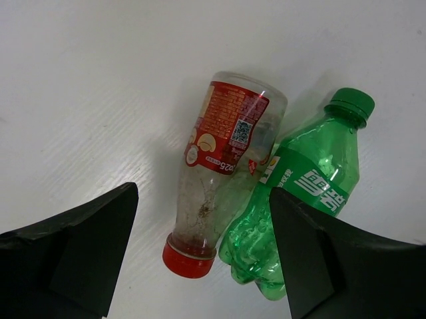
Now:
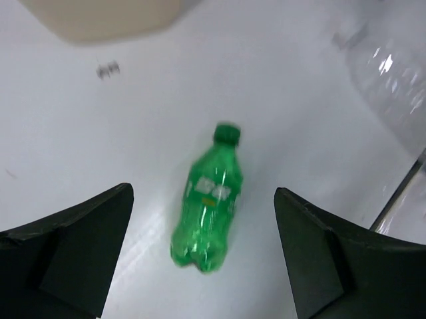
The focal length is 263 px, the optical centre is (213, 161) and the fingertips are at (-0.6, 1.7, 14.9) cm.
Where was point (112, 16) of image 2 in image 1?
out of view
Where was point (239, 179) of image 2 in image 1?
[354, 180]
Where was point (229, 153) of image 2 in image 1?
[347, 136]
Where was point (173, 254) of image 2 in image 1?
[232, 262]
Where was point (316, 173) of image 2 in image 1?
out of view
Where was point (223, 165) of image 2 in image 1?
[335, 155]
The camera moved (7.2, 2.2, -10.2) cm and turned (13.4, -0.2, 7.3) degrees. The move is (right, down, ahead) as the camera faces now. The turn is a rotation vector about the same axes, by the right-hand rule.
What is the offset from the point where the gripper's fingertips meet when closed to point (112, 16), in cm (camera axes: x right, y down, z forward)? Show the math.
Match in image 1: out of view, so can't triangulate
Estimated depth ≈ 30.1 cm
Right of the camera ≈ -11.7 cm
Down from the camera ≈ -16.9 cm
Offset = (right, down, depth) - fingertips = (-11.7, -16.9, 30.1) - (-0.6, 1.7, 14.9) = (-11.1, -18.6, 15.2) cm
Between the fingers? no
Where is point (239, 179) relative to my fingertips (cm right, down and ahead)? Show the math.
Match in image 1: (354, 180)
Lens distortion: small
Corrected for the turn = (354, 180) rotated by (-13.4, 0.2, -7.3) degrees = (366, 225)
Disparity in x = 366 - 239 = 127 px
Pixels from centre = 366 - 213 = 153 px
Depth = (focal length · move right - pixels from centre · move ahead) / disparity = (263 · 7.2 - 153 · (-10.2)) / 127 = (1893.6 - (-1560.6)) / 127 = 3454.2 / 127 = 27.2 cm
Right of the camera = (x - centre x) · depth / focal length = (239 - 213) · 27.2 / 263 = 2.7 cm
Down from the camera = (y - centre y) · depth / focal length = (179 - 161) · 27.2 / 263 = 1.9 cm
Offset = (right, down, depth) - fingertips = (2.7, 1.9, 27.2) - (-0.6, 1.7, 14.9) = (3.3, 0.2, 12.3) cm
Between the fingers? no
